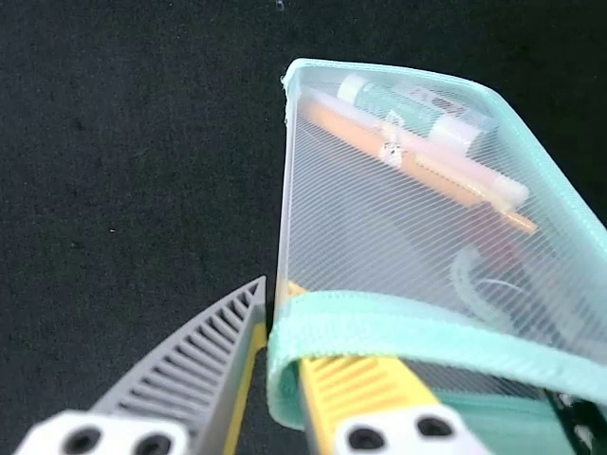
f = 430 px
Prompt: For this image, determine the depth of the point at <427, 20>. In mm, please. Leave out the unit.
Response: 267

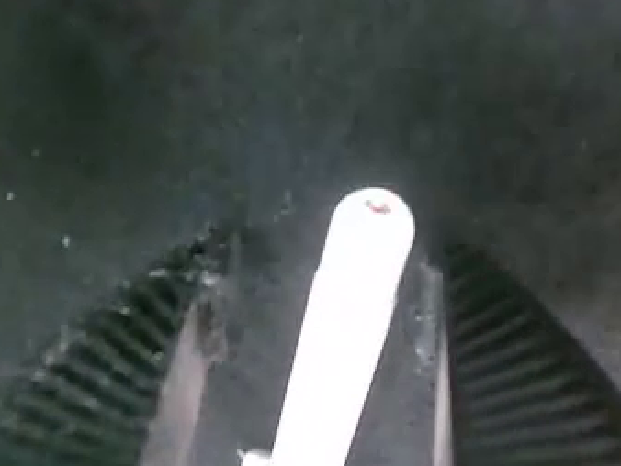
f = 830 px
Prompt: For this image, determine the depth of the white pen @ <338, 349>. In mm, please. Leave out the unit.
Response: 142

